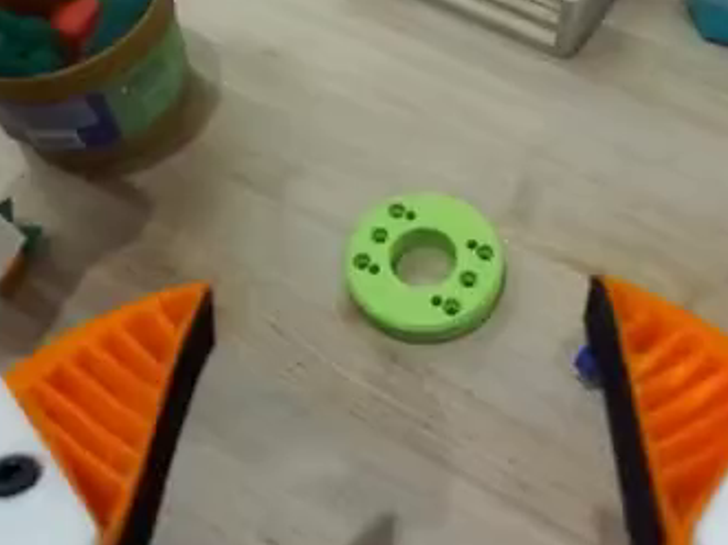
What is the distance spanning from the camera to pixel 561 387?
0.428 meters

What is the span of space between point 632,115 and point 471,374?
0.667 ft

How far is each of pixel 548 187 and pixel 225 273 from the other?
0.661 feet

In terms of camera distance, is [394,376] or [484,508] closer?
[484,508]

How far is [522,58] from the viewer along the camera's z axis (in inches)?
21.10

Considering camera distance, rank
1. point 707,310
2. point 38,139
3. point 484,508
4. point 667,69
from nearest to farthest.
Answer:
1. point 484,508
2. point 707,310
3. point 38,139
4. point 667,69

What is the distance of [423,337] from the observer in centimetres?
43.7

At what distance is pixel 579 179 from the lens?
1.597 ft

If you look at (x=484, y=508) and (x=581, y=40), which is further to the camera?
(x=581, y=40)

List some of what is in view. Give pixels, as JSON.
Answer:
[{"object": "bucket", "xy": [82, 49]}]

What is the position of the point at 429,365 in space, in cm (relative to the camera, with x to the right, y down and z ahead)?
(3.6, 5.1, 44.0)

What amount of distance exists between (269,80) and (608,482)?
334 mm

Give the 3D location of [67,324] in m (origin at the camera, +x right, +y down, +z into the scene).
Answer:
(-0.173, 0.030, 0.473)

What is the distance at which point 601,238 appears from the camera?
467mm

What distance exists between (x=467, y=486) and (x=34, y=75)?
0.338 meters

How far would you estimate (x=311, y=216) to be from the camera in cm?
49.2

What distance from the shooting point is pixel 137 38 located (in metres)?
0.444

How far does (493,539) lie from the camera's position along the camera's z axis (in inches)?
15.59
